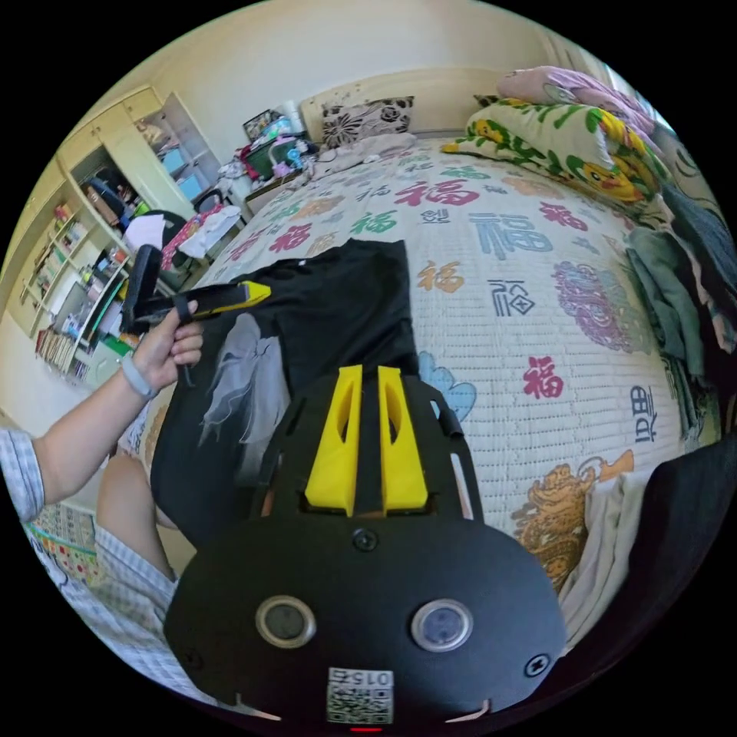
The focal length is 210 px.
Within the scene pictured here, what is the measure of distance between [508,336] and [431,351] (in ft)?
0.333

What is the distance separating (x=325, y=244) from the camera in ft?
1.472

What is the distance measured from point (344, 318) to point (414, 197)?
1.474 ft

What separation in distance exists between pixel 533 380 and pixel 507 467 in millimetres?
102

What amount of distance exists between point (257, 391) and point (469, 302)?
336 millimetres

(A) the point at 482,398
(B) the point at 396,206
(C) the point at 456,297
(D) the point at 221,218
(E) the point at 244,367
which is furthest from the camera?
(D) the point at 221,218

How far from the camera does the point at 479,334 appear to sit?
246 mm

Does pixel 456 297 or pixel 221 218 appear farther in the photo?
pixel 221 218

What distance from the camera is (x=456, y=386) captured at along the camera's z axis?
228mm

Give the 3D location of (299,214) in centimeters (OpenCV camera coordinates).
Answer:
(-26.7, -59.4, 64.5)

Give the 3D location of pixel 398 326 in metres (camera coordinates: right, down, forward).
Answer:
(0.035, -0.063, 0.275)

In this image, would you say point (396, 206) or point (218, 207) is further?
point (218, 207)

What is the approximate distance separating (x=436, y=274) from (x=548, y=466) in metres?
0.299

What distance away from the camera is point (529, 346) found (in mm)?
219

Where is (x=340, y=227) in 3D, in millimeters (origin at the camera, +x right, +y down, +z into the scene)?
(-78, -375, 472)

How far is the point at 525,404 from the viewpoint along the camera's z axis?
19.6cm

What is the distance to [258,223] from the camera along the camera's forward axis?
812 mm

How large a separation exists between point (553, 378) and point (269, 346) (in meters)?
0.411

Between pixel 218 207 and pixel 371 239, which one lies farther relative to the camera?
pixel 218 207

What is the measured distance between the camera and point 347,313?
312 mm

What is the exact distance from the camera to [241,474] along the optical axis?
0.254 meters

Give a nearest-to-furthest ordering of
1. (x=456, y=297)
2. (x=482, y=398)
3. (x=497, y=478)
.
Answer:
(x=497, y=478) < (x=482, y=398) < (x=456, y=297)

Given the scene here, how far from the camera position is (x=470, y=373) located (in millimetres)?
229
